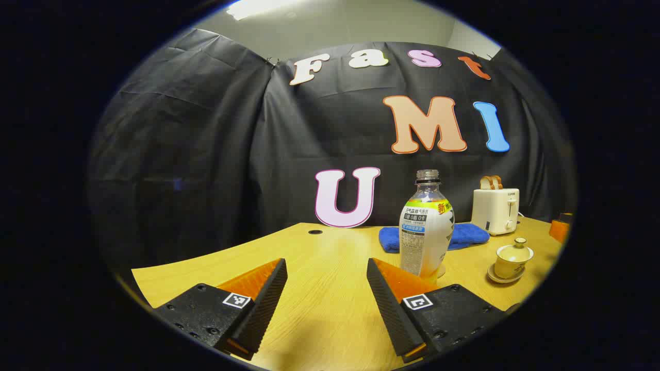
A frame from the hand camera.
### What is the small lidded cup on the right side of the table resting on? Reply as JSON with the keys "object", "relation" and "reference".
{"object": "lidded cup", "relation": "on", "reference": "saucer"}

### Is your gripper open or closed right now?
Your gripper is open.

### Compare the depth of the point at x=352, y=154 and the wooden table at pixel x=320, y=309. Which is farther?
the point at x=352, y=154

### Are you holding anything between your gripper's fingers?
No, there is nothing between your gripper's fingers.

